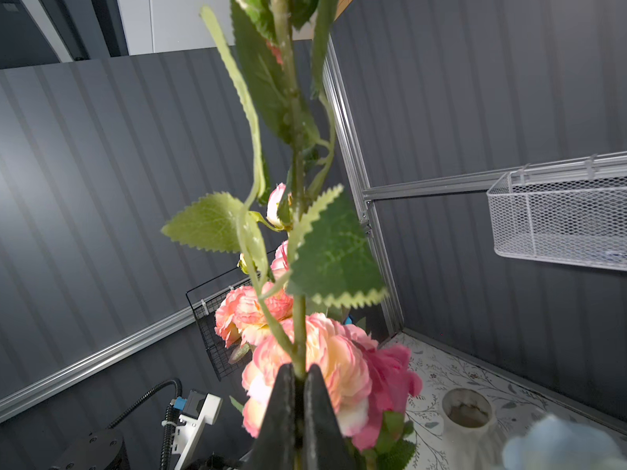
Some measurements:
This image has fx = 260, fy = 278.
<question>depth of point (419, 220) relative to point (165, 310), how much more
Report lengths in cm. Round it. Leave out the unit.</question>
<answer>14</answer>
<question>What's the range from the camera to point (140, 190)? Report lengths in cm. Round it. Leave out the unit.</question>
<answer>57</answer>
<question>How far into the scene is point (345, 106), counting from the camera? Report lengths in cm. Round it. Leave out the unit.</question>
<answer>82</answer>
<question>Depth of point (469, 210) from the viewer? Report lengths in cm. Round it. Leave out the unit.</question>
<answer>63</answer>
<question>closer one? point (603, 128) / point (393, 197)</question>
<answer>point (603, 128)</answer>
